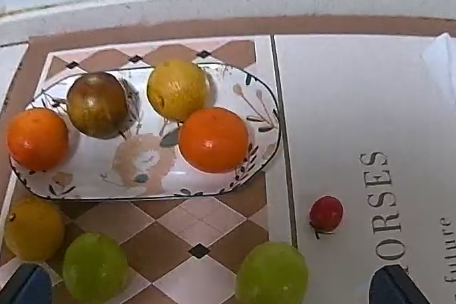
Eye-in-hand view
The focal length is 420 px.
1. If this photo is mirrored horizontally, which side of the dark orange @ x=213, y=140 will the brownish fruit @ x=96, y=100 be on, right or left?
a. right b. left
a. right
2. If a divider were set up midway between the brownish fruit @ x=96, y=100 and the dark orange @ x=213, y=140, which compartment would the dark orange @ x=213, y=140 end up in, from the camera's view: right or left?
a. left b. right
b. right
